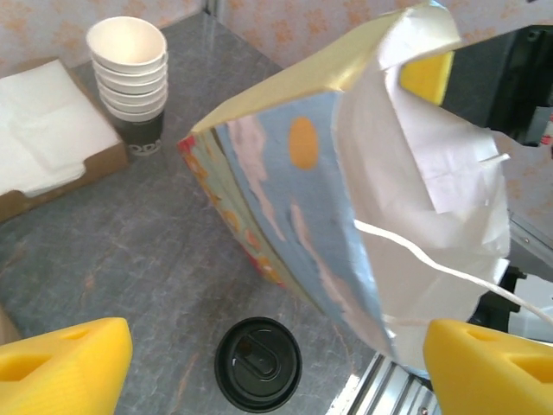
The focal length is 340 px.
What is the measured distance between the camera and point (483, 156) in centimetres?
25.4

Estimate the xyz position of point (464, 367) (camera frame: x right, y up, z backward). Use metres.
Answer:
(0.043, -0.036, -0.076)

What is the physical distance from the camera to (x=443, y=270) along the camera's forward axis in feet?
0.855

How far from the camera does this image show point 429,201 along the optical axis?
28.0 cm

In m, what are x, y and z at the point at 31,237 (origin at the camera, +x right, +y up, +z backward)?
(-0.325, -0.039, -0.454)

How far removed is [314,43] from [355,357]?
2.007 ft

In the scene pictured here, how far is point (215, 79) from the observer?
2.234ft

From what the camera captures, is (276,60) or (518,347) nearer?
(518,347)

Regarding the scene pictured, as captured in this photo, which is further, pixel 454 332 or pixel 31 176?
pixel 31 176

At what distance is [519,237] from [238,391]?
619 mm

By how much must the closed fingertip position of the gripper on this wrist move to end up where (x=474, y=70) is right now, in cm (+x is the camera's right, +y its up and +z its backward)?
(13.0, 12.4, -12.5)

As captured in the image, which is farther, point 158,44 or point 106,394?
point 158,44

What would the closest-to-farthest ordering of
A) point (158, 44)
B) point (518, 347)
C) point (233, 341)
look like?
point (518, 347)
point (233, 341)
point (158, 44)

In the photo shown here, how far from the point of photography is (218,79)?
0.681m

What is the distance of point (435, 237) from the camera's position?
28.3 cm

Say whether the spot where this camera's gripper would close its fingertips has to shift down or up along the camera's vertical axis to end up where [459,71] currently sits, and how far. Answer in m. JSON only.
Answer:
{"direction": "up", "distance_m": 0.125}

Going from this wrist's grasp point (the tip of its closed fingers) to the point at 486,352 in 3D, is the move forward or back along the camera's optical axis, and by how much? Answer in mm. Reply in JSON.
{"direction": "back", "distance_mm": 23}

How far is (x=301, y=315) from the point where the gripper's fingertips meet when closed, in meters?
0.412

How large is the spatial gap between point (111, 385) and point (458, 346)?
0.085 m

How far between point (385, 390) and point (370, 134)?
364 mm

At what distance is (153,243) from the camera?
0.488m

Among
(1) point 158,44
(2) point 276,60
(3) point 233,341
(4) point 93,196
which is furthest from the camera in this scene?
(2) point 276,60

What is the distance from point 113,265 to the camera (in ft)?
1.510

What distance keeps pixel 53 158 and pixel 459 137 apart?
49.3cm

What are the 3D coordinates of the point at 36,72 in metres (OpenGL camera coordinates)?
(-0.375, 0.216, -0.535)

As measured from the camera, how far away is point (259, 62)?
0.736 metres

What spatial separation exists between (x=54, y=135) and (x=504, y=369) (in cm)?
57.0
